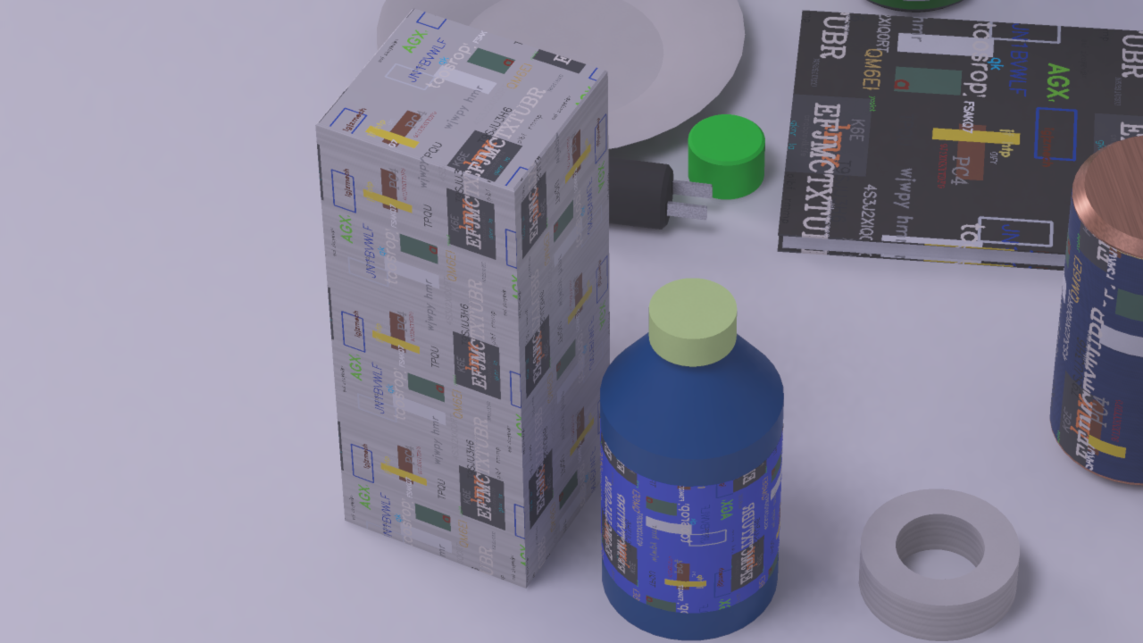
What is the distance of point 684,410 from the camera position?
1380mm

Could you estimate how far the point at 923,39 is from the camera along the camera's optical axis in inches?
65.73

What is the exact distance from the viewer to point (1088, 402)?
147.8 cm

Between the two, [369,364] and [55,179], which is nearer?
[369,364]

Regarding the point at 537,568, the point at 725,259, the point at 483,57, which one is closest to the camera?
the point at 483,57

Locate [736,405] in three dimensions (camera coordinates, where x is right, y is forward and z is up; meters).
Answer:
(0.056, 1.384, -0.029)

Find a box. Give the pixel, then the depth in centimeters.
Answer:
(468, 291), 137.4 centimeters

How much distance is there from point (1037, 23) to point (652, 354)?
1.226 ft

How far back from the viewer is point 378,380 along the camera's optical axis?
4.687 ft

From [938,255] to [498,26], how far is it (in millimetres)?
223

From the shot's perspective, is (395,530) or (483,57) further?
(395,530)

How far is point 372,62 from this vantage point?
1.377m

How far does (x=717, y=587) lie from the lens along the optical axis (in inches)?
56.28

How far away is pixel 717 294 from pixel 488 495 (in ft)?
0.399

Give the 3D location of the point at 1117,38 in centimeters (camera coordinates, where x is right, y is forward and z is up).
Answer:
(22.5, 166.8, 11.6)

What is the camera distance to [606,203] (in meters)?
1.414

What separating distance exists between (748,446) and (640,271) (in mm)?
211

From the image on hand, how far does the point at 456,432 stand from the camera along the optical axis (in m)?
1.427
